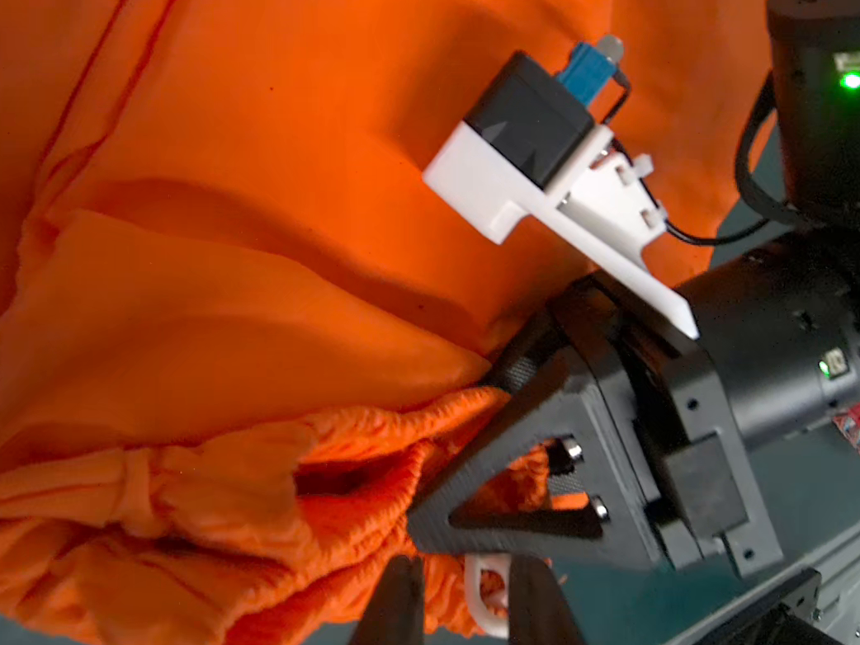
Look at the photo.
What forward distance along the approach axis separates the fingertips from the cloth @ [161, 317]? 1.7 inches
Which way should you move, and how far in each direction, so you point directly at the cloth? left: 2.7 inches; up: 1.0 inches
